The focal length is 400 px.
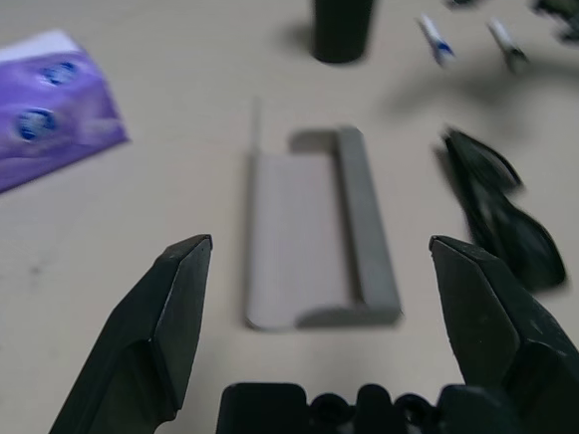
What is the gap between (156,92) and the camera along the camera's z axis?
387mm

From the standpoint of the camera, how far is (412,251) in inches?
9.84

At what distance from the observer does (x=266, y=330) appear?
21.8 centimetres

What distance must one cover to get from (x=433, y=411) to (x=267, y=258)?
0.628ft

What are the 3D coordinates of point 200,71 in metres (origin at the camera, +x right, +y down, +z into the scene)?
(-0.092, -0.152, 0.410)

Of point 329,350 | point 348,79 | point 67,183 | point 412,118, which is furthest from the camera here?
point 348,79

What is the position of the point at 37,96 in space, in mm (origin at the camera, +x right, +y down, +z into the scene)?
(-177, -85, 277)

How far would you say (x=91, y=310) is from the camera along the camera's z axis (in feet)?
0.757

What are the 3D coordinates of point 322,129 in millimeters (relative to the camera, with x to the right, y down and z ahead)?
(25, -65, 292)

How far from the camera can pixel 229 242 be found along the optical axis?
0.261 m

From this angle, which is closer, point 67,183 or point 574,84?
point 67,183

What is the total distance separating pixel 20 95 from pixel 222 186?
0.152 meters

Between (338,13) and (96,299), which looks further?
(338,13)

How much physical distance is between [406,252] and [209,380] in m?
0.140

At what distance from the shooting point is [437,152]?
0.313 meters

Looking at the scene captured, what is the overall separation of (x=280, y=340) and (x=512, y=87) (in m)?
0.332

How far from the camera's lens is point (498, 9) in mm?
491

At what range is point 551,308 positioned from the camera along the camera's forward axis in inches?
8.62

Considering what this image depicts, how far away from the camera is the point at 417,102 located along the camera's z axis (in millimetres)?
361

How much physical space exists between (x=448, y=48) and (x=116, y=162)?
0.357 metres

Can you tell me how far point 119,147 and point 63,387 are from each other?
198 mm

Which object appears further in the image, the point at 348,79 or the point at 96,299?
the point at 348,79

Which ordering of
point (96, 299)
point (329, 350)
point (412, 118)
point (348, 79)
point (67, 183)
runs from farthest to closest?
point (348, 79) > point (412, 118) > point (67, 183) > point (96, 299) > point (329, 350)
